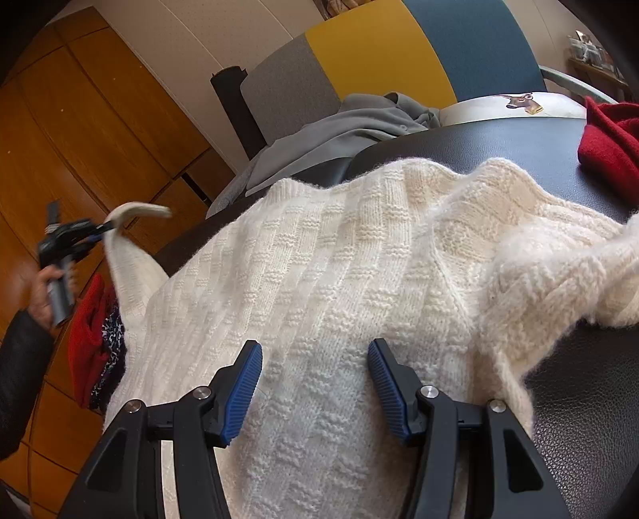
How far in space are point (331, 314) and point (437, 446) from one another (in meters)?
0.10

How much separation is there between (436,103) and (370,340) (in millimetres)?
820

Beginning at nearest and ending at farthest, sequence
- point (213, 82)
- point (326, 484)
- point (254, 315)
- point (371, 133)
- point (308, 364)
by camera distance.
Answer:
point (326, 484)
point (308, 364)
point (254, 315)
point (371, 133)
point (213, 82)

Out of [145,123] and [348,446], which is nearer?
[348,446]

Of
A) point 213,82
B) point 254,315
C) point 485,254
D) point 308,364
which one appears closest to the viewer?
point 485,254

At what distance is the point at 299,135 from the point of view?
689mm

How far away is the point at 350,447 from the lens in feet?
0.32

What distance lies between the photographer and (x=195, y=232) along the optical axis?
0.56 m

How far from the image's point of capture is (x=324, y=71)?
622mm

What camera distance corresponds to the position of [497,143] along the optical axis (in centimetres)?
18.2

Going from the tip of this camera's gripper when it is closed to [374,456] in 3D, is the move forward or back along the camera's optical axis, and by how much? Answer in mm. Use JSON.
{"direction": "back", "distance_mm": 41}

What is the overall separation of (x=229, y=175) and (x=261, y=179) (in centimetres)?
78.1

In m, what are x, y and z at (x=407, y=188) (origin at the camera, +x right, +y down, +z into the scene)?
(0.069, -0.066, 0.167)

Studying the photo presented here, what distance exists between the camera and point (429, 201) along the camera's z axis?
0.514 feet

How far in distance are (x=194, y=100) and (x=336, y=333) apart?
4.997 ft

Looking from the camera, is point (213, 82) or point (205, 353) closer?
point (205, 353)

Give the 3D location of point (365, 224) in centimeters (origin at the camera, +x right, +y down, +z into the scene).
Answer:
(3.7, -3.8, 17.7)

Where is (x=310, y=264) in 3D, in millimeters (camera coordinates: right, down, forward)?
(-3, -9, 188)

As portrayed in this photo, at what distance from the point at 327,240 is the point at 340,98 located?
2.500 feet

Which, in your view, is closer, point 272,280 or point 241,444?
point 241,444

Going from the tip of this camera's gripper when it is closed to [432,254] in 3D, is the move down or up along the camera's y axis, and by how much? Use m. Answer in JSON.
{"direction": "up", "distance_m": 0.049}

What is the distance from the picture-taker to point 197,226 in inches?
23.04

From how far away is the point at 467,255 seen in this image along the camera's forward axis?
116 mm

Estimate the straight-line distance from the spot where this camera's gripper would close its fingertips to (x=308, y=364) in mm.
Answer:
16

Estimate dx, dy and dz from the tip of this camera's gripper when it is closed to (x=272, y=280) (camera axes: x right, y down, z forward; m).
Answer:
(-0.036, -0.034, 0.070)

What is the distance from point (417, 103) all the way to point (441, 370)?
765 millimetres

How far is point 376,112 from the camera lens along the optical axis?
54.7 cm
